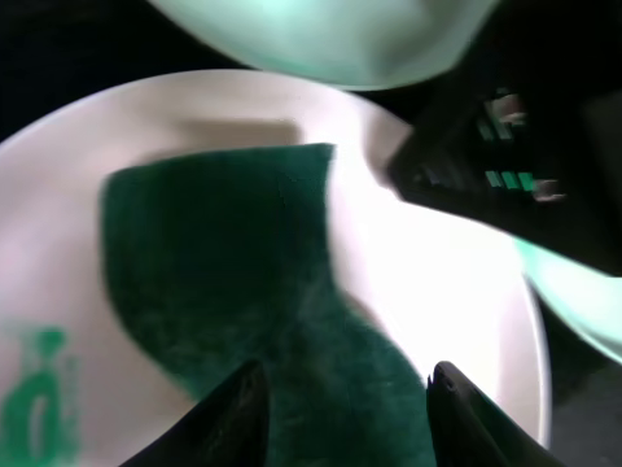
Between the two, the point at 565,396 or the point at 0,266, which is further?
the point at 565,396

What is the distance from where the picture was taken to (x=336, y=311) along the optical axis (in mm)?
138

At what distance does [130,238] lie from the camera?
0.405 feet

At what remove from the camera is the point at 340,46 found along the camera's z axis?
16.6 centimetres

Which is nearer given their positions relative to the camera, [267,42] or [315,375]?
[315,375]

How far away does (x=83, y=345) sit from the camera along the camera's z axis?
0.124m

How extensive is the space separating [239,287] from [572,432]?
14.7 cm

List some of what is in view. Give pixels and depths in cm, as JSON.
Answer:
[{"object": "dark green sponge", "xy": [218, 260], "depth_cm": 12.7}]

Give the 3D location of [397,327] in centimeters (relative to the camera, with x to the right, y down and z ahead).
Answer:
(3.1, 3.4, 14.8)

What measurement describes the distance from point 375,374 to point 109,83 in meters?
0.130

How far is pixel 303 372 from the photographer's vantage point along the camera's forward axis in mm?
125

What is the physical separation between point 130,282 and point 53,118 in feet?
0.157

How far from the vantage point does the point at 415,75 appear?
16.6 centimetres

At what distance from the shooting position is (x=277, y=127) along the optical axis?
14.4 centimetres

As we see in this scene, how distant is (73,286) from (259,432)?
0.238ft

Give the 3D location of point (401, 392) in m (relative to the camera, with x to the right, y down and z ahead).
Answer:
(0.028, 0.050, 0.129)

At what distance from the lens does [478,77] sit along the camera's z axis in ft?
0.301
